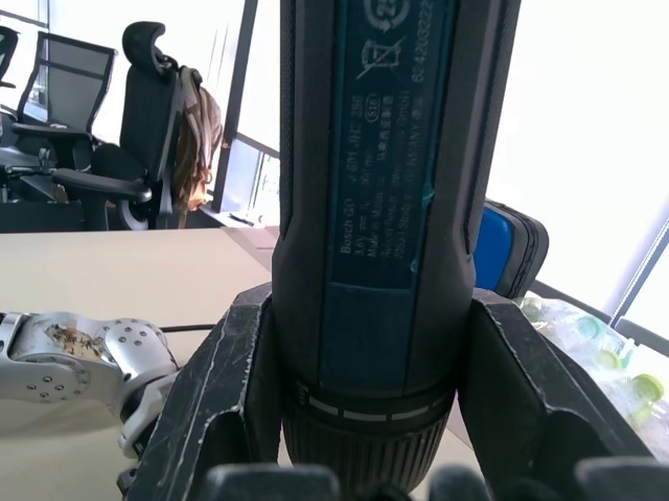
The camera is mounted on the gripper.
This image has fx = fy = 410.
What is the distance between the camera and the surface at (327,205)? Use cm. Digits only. 6.2
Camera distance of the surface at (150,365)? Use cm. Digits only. 28.2
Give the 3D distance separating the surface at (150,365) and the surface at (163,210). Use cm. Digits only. 131.4
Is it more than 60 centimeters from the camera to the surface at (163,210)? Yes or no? Yes
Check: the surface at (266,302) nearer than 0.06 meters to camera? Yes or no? No
